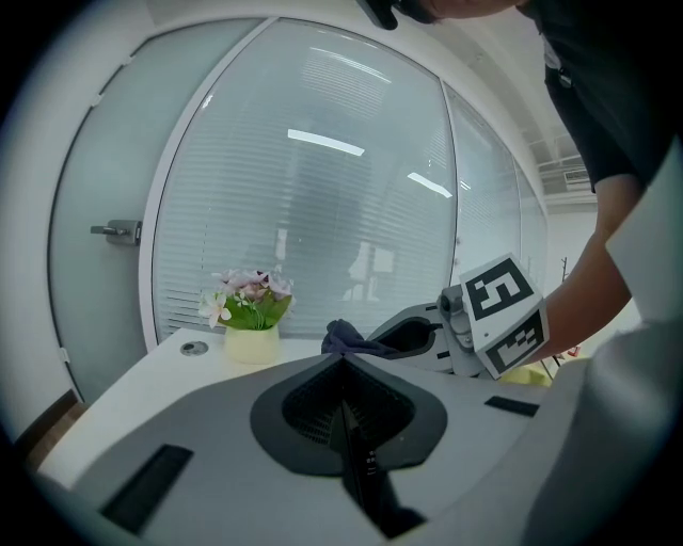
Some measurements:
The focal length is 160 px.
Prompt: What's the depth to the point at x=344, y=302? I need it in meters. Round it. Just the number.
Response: 0.50

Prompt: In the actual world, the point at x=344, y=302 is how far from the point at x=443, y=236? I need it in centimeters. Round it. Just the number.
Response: 50

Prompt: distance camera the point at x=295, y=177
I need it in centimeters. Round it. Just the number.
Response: 42

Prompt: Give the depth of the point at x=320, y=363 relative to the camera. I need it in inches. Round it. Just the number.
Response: 4

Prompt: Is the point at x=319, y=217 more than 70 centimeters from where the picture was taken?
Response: No

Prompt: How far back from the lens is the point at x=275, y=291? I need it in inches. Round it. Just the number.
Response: 13

